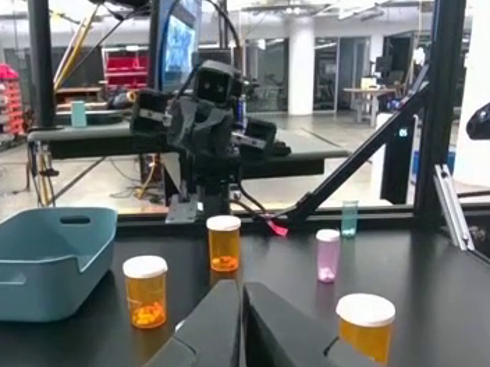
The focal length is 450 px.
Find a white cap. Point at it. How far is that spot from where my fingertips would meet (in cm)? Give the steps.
Where the fingertips would meet: at (242, 300), depth ~ 11.0 cm
White cap: at (365, 309), depth ~ 43.2 cm
Forward = object depth - fingertip depth = 43.2 - 11.0 = 32.2 cm
Right of the fingertips ~ 14.9 cm
Down from the fingertips ~ 6.6 cm
Total distance = sqrt(forward**2 + right**2 + down**2) = sqrt(32.2**2 + 14.9**2 + 6.6**2) = 36.1 cm
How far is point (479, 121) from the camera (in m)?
0.909
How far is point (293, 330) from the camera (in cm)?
7.8
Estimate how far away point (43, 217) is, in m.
0.684
